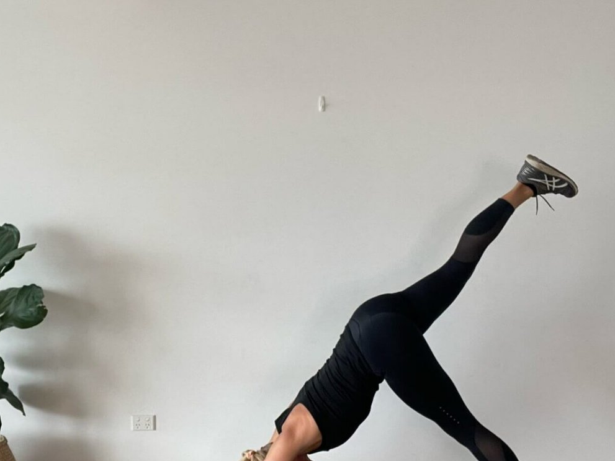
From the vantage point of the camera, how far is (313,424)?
7.24 feet

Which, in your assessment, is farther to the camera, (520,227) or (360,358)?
(520,227)

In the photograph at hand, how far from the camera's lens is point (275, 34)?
3.19 m

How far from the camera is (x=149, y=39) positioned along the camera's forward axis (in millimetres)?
3172

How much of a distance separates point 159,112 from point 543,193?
76.2 inches

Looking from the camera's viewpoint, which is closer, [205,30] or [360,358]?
[360,358]

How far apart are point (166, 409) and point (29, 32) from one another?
2113 mm

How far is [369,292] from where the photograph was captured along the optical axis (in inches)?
123

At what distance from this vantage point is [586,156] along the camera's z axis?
3.22 metres

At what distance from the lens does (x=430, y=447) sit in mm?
3102

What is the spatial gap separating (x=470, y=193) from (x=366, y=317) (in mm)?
1213

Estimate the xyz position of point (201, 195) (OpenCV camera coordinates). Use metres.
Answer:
(-0.56, -0.18, 3.14)

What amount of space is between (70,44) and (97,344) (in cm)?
159

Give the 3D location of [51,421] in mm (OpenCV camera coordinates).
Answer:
(-1349, 1008, 3041)

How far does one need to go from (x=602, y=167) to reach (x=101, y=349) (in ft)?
9.26

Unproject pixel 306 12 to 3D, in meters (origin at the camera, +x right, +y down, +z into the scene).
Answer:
(-0.01, -1.14, 3.20)

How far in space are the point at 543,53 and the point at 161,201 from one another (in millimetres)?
2167

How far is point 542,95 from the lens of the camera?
3.23 m

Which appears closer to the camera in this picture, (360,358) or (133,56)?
(360,358)

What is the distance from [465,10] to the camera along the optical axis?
3238mm

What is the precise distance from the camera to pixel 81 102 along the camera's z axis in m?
3.15
